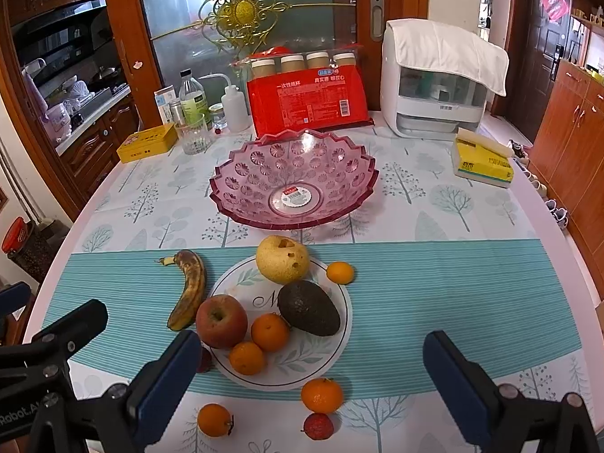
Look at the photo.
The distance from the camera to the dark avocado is 31 cm.
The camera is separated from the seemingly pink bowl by 52 cm.
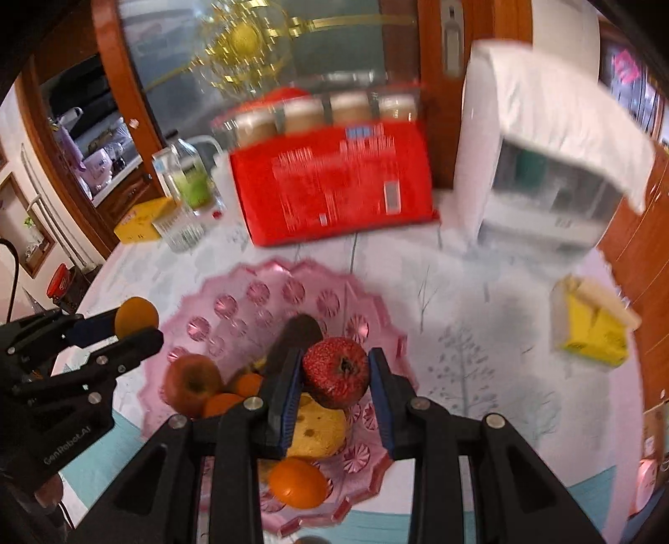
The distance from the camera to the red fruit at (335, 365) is 10 cm.
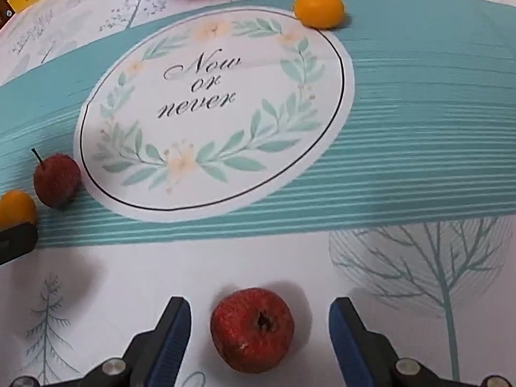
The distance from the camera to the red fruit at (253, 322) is 11 cm.
